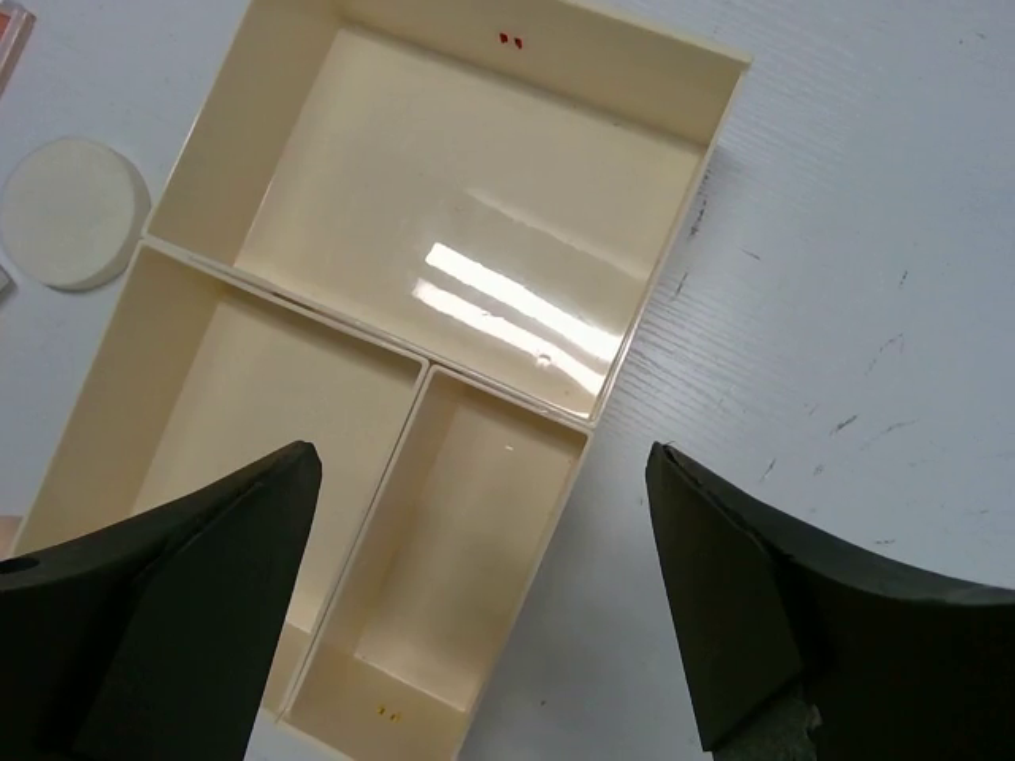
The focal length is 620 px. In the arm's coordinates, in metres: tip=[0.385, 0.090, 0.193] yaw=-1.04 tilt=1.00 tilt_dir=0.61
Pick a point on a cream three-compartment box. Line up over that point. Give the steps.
Cream three-compartment box: pixel (286, 302)
Where the gripper would land: (535, 457)
Gap right in the image ~ -0.104 m
Gap up in the image ~ 0.066 m
Image right, in the arm's axes = (cos(yaw), sin(yaw)) = (cos(-1.04), sin(-1.04)) = (0.506, -0.862)
Image up, in the arm's axes = (-sin(yaw), cos(yaw)) = (0.862, 0.506)
Move = gap right * image right + gap up * image up = -0.104 * (0.506, -0.862) + 0.066 * (0.862, 0.506) = (0.004, 0.123) m
Goal = tip + move = (0.385, 0.090) + (0.004, 0.123) = (0.389, 0.213) m
Distance to move = sqrt(0.004**2 + 0.123**2) = 0.123 m
Already lined up (within 0.02 m)? 0.123 >= 0.02, so no
